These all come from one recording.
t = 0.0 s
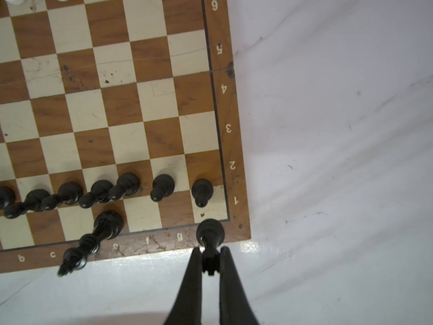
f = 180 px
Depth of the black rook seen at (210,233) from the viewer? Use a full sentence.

The distance between the camera and the black rook seen at (210,233) comes out to 108 millimeters.

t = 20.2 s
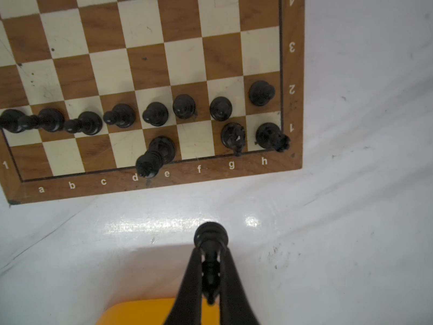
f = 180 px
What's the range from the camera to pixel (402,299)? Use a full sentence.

The distance between the camera and pixel (402,299) comes out to 210 millimeters.

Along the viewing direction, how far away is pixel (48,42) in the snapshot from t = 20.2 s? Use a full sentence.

The distance between the camera and pixel (48,42) in the snapshot from t = 20.2 s comes out to 112 millimeters.

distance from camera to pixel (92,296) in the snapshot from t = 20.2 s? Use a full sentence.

The distance between the camera and pixel (92,296) in the snapshot from t = 20.2 s comes out to 192 millimeters.

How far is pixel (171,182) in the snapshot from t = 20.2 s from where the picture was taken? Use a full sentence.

The camera sees pixel (171,182) in the snapshot from t = 20.2 s at a depth of 144 millimeters.

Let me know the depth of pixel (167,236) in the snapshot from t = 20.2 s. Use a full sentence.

Along the camera's viewing axis, pixel (167,236) in the snapshot from t = 20.2 s is 176 millimeters out.

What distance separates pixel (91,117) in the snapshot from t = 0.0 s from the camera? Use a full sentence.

Pixel (91,117) in the snapshot from t = 0.0 s appears at a camera distance of 124 millimeters.

